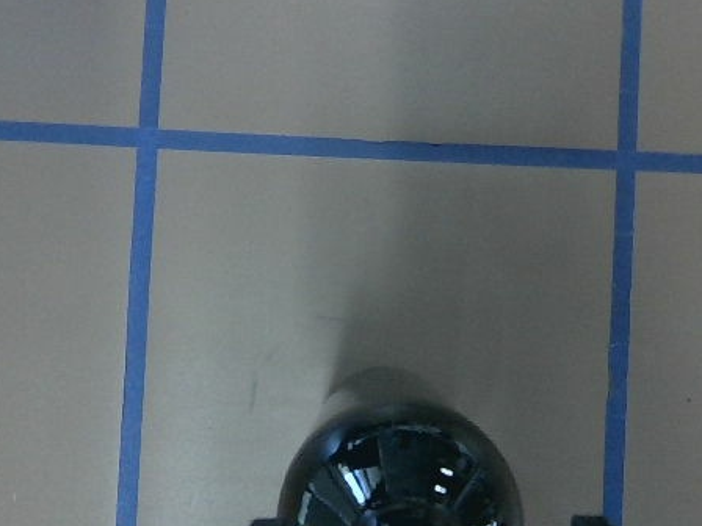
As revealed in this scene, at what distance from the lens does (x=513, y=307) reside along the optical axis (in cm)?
35.9

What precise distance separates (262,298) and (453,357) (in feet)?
0.326

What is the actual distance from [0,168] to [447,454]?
28.1 centimetres

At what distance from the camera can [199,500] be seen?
1.164 feet

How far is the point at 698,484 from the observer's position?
0.353 metres

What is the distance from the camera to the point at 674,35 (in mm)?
366

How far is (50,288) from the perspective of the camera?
36.2cm

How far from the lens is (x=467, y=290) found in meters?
0.359

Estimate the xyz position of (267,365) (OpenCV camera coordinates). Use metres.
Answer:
(-0.041, 0.051, 0.358)

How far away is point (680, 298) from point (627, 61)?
0.401ft

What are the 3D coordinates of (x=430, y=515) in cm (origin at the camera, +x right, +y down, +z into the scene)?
(1.9, 6.2, 17.4)

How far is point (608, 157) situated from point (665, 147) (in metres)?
0.029

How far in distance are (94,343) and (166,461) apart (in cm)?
6.8

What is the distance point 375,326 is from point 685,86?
198 millimetres

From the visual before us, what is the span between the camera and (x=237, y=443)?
0.356 m

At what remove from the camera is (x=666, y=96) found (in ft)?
1.194

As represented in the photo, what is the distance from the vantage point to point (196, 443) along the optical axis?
356 millimetres

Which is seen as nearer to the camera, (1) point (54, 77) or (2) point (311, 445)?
(2) point (311, 445)

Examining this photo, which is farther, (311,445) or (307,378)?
(307,378)

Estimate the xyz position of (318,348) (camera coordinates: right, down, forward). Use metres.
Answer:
(-0.016, 0.042, 0.359)
